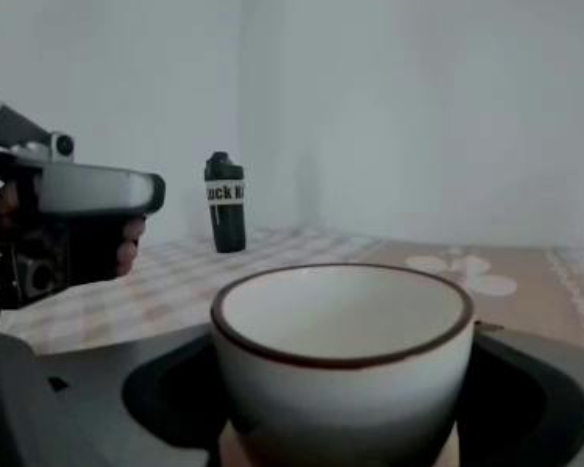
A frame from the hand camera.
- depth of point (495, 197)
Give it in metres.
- About 0.324 metres
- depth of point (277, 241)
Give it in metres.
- About 0.584 metres
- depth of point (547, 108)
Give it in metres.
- About 0.219 metres
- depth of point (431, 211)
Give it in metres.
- About 0.418 metres
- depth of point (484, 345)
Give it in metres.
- About 0.054 metres
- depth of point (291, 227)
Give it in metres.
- About 0.710 metres
